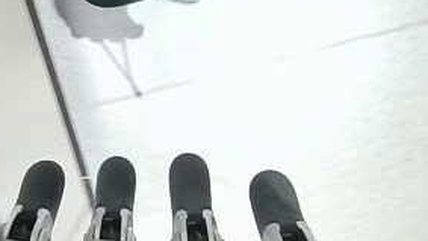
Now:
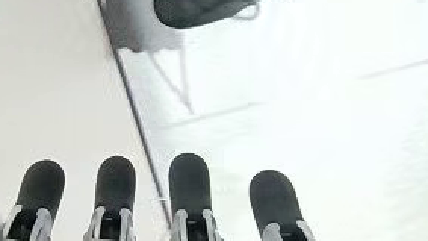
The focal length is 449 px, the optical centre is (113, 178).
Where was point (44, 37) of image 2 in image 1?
out of view
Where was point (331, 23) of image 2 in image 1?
[247, 7]
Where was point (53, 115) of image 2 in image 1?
out of view
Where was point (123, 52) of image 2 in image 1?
[47, 28]
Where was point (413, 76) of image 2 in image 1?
[320, 59]
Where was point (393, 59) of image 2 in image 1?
[303, 43]
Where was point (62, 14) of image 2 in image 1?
out of view
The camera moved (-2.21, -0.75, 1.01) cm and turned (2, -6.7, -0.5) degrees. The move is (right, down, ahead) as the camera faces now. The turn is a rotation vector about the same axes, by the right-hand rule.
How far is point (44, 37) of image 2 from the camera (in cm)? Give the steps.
Same point in image 1: out of view, so can't triangulate
Depth ≈ 34.5 cm
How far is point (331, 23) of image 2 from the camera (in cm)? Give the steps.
Same point in image 1: (247, 7)
Lens distortion: small
With the camera's turn undone = (247, 7) rotated by (-2, 6.7, 0.5) degrees = (306, 19)
Disparity in x = 306 - 331 = -25 px
Pixels from centre = 306 - 113 = 193 px
Depth = (focal length · move right - pixels from centre · move ahead) / disparity = (449 · (-2.21) - 193 · 1.01) / (-25) = (-992.29 - 194.93) / (-25) = -1187.22 / (-25) = 47.5 cm
